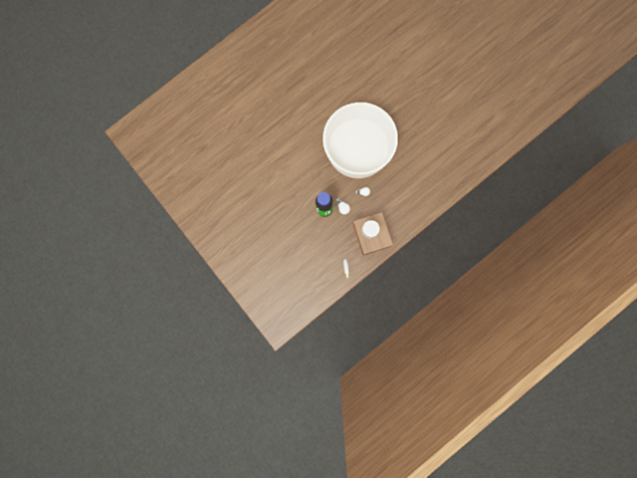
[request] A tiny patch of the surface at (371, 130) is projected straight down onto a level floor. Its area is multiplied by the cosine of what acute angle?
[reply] 0°
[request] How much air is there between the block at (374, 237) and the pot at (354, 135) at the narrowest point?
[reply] 4.0 in
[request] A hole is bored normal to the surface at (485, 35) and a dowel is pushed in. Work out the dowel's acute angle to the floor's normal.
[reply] 0°
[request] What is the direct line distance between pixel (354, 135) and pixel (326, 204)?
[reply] 10.0 in
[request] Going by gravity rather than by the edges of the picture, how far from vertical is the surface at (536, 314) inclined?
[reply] 0°
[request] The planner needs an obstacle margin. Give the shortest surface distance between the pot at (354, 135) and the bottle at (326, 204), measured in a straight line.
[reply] 2.9 in
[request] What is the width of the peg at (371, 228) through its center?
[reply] 1.5 in
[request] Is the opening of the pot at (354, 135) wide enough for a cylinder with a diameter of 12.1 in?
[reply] no
